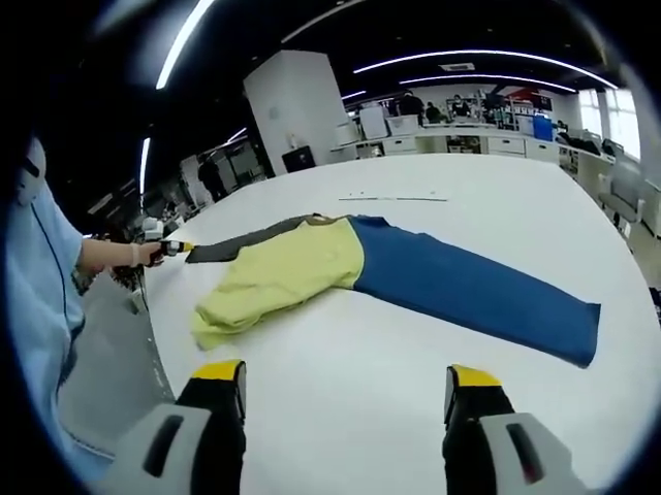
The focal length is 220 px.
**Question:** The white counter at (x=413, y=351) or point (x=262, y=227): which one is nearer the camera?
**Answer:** The white counter at (x=413, y=351)

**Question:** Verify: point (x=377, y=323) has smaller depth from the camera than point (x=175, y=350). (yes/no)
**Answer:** Yes

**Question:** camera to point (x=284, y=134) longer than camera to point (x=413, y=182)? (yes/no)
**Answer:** Yes

